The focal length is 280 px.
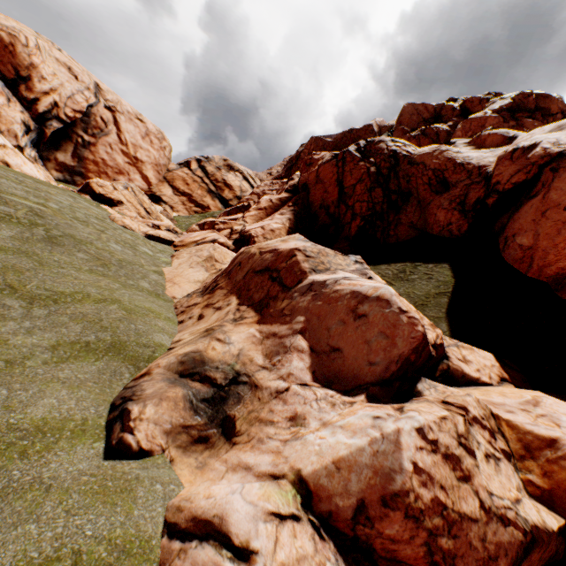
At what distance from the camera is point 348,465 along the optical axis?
621 centimetres

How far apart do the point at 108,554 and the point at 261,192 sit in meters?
50.6

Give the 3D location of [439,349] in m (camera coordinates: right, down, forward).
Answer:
(5.91, 2.51, 10.65)

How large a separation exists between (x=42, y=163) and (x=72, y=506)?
39224 millimetres

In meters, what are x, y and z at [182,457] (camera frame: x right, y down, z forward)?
(-2.60, 4.52, 7.32)

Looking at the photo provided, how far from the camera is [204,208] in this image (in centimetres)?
4844

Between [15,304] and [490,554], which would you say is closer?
[490,554]

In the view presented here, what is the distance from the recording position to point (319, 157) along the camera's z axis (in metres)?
34.9

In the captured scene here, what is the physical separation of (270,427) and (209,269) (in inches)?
556

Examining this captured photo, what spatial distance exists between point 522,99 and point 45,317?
62886 millimetres

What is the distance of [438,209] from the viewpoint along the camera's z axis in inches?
1022

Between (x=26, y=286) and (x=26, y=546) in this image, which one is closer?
(x=26, y=546)

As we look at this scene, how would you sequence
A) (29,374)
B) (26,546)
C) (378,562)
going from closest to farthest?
1. (26,546)
2. (378,562)
3. (29,374)

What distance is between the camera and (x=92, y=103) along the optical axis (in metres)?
37.1

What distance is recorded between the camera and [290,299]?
11.3 metres

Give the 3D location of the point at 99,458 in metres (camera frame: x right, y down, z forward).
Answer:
(-4.14, 3.96, 6.38)

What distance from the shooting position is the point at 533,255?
1703cm

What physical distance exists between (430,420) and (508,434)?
4200 mm

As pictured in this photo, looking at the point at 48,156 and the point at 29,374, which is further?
the point at 48,156

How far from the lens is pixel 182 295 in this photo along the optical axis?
17047 mm

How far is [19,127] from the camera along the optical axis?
94.5ft

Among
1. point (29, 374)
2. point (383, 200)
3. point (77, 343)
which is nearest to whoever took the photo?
point (29, 374)

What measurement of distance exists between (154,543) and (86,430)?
307cm
